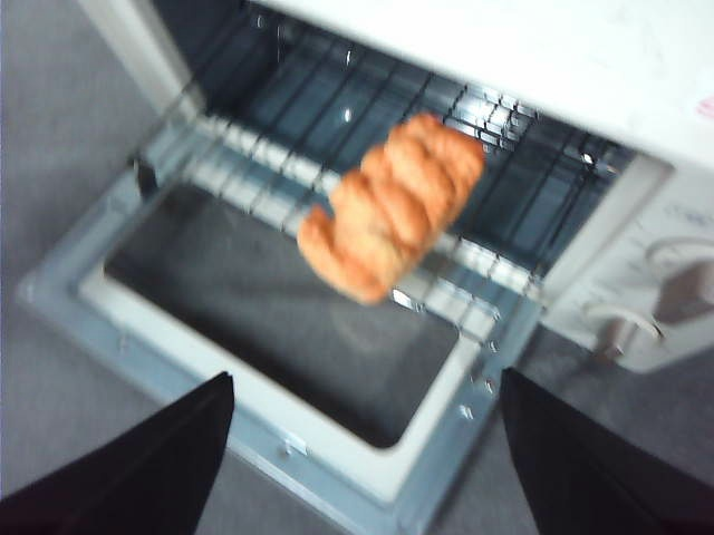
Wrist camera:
1. Is the oven at 581,236 positioned to the left or right of the gripper in this frame?
Right.
2. How big is the gap between the gripper tips and the bread at 409,188?
5.7 inches.
3. how much further forward from the gripper tips to the oven at 581,236
3.9 inches.
